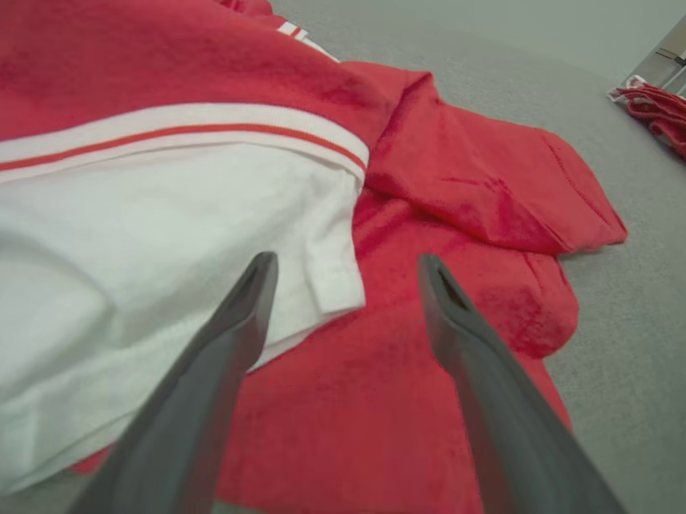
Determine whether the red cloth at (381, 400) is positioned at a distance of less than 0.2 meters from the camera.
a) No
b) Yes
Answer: b)
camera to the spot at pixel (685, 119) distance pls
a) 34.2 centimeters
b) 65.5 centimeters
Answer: a)
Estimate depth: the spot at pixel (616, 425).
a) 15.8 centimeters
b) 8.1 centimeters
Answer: a)
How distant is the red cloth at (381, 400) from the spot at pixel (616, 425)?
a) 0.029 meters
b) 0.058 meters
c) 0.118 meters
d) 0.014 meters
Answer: c)
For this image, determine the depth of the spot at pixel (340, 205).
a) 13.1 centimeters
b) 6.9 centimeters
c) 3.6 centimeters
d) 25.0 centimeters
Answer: a)
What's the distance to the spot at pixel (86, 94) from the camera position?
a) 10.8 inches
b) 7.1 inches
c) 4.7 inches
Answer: c)
